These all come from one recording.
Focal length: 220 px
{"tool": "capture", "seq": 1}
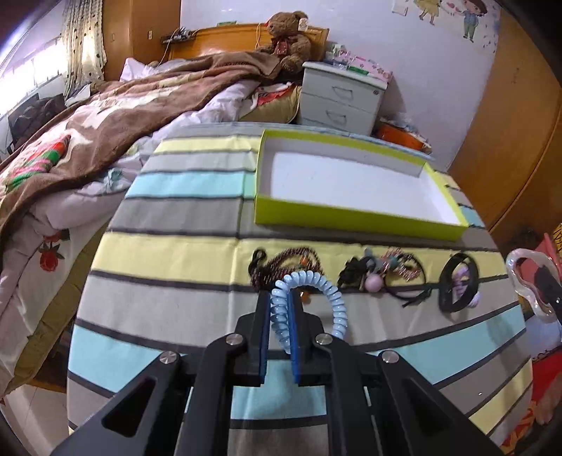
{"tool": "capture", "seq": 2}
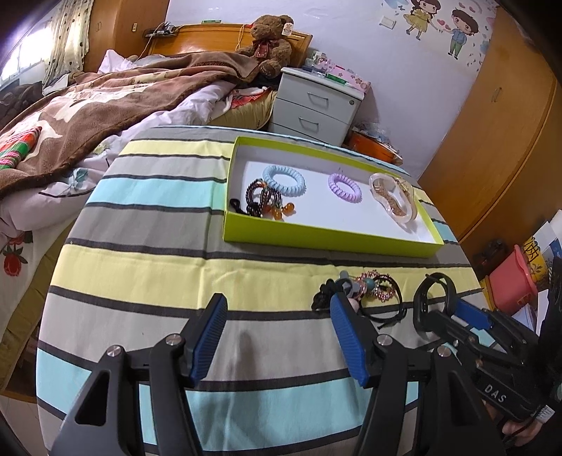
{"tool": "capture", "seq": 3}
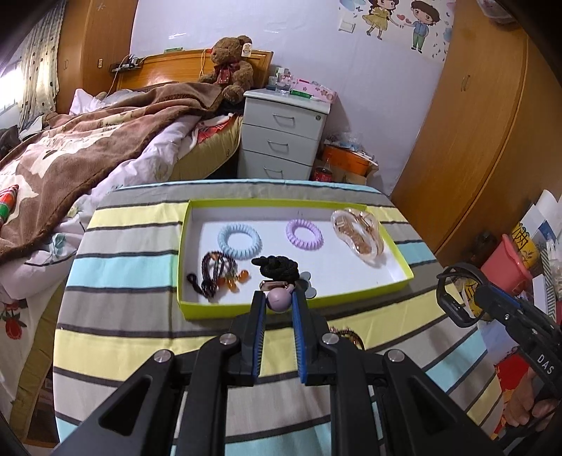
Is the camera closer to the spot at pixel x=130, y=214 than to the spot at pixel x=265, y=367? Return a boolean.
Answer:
False
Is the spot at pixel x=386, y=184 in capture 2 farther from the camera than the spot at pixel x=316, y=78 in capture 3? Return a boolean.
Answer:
False
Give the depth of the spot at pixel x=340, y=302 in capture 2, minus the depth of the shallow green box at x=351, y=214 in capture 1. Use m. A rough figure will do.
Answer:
-0.08
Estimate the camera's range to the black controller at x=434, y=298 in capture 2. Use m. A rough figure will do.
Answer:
0.21
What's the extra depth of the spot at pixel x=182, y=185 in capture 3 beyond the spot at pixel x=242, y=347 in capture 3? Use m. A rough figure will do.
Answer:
0.26
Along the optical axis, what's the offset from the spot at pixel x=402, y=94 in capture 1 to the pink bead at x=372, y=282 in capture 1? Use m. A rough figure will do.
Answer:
-0.78
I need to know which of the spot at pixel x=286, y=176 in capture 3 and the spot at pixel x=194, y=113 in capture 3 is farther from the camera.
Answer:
spot at pixel x=286, y=176 in capture 3
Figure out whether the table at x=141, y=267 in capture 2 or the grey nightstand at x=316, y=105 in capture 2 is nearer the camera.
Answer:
table
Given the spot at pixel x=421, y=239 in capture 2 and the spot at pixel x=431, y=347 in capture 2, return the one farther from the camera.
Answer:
spot at pixel x=421, y=239 in capture 2
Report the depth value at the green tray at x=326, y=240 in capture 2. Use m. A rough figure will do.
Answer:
0.19
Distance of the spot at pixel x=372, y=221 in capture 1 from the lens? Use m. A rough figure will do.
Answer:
0.20
